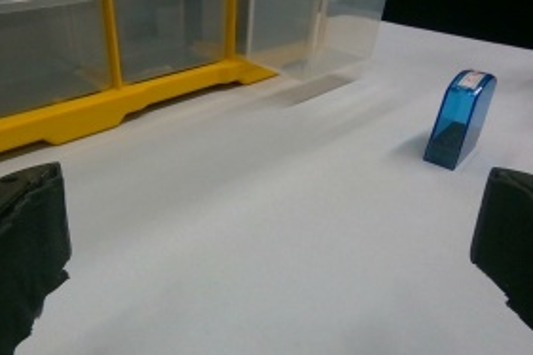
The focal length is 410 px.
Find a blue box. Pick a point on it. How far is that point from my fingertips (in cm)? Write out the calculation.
Where the fingertips would meet: at (266, 192), depth ≈ 11.4 cm
Blue box: at (461, 118), depth ≈ 26.3 cm
Ahead = object depth − fingertip depth = 26.3 − 11.4 = 14.9 cm
Right of the fingertips ≈ 13.8 cm
Down from the fingertips ≈ -3.8 cm
Straight-line distance = √(ahead² + right² + down²) = √(14.9² + 13.8² + (-3.8)²) = 20.7 cm
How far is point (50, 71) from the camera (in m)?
0.283
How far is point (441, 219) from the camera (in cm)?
23.3
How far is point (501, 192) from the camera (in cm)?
8.2
